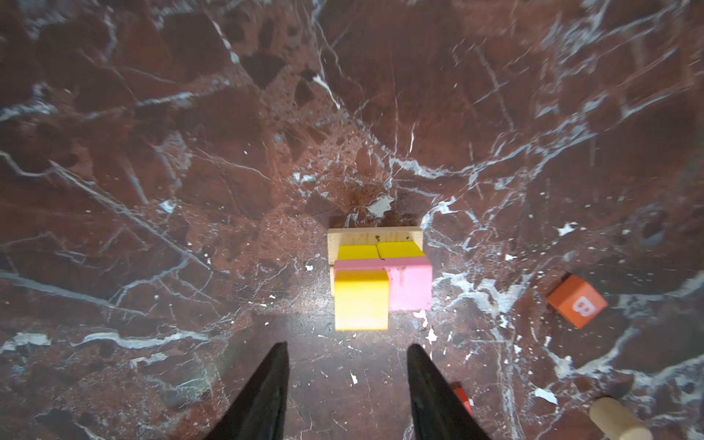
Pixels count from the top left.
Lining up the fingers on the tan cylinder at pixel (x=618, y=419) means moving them twenty-five centimetres to the right and seventeen centimetres down.
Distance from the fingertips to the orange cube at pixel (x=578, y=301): twenty-two centimetres.
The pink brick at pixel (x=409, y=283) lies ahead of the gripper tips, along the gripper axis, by six centimetres.
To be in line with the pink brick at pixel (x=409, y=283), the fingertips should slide four centimetres to the right.
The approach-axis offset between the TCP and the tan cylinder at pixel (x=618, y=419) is six centimetres.
